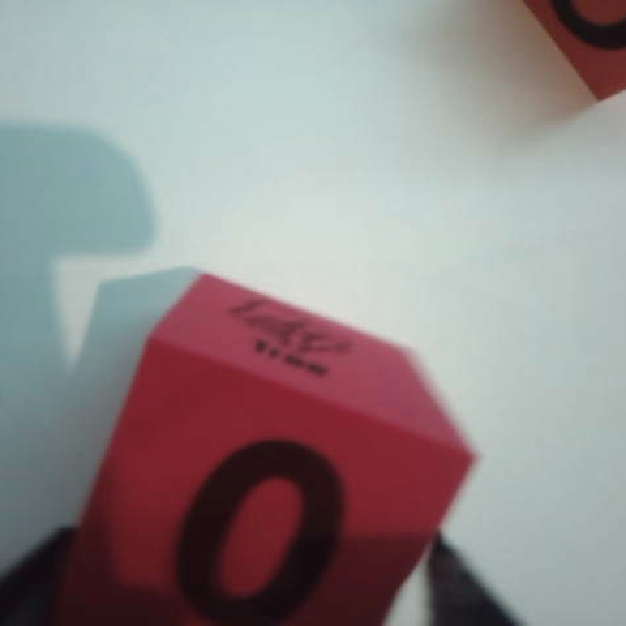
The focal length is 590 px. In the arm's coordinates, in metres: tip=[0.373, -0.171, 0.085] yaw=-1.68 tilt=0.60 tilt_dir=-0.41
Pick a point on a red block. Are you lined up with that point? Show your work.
Red block: pixel (284, 468)
Spot straight below the gripper: (247, 551)
Error right in the image: about 0.003 m
Error up in the image: about 0.015 m
Image right, in the arm's axes = (cos(yaw), sin(yaw)) = (cos(-1.68), sin(-1.68)) = (-0.109, -0.994)
Image up, in the arm's axes = (-sin(yaw), cos(yaw)) = (0.994, -0.109)
Move = error right * image right + error up * image up = 0.003 * (-0.109, -0.994) + 0.015 * (0.994, -0.109) = (0.015, -0.005) m
Target = tip + move = (0.373, -0.171) + (0.015, -0.005) = (0.388, -0.176) m
Length of the move = sqrt(0.015^2 + (-0.005)^2) = 0.016 m
Lined up (within 0.02 m)? 0.016 < 0.02, so yes
